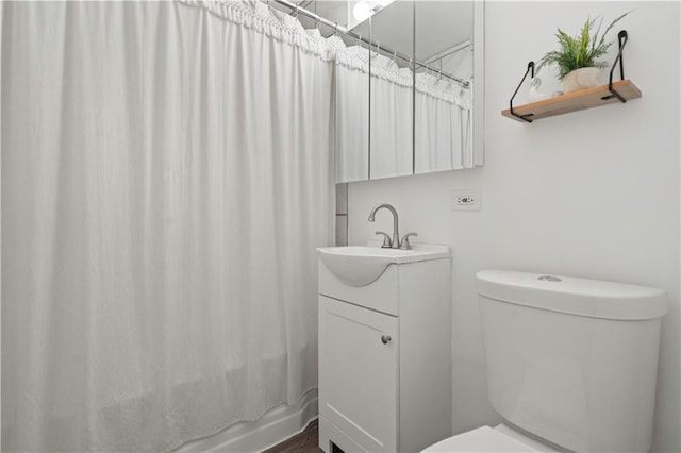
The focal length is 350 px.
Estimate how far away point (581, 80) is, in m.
1.007
